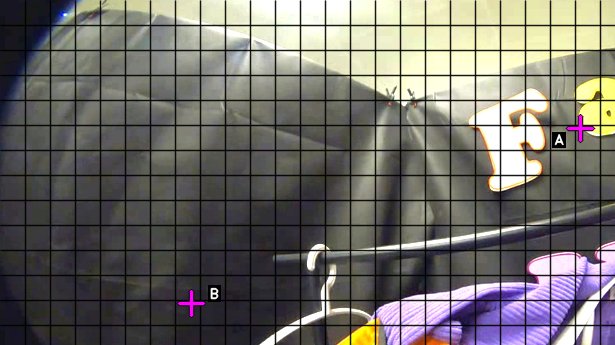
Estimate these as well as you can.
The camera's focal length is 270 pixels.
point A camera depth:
17.6 in
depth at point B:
14.9 in
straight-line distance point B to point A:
40.9 in
